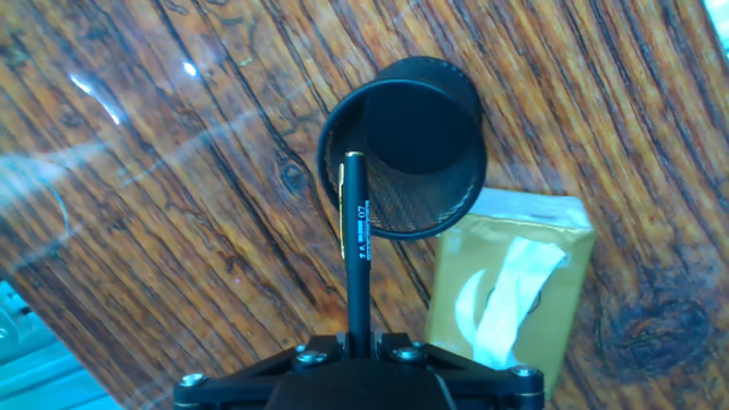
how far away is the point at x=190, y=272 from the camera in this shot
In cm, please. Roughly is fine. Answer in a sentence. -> Looking through the camera, the point at x=190, y=272 is about 45cm away.
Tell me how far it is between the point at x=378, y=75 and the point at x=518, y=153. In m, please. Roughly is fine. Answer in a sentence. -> Measured in 3D, the distance from the point at x=378, y=75 to the point at x=518, y=153 is 0.11m.
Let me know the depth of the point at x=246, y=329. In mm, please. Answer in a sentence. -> In camera coordinates, the point at x=246, y=329 has a depth of 467mm.
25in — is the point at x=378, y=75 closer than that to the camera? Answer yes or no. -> Yes.
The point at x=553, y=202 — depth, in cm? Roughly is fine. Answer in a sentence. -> The camera is separated from the point at x=553, y=202 by 35cm.
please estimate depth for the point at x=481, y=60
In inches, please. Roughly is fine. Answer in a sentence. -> Along the camera's viewing axis, the point at x=481, y=60 is 13in out.
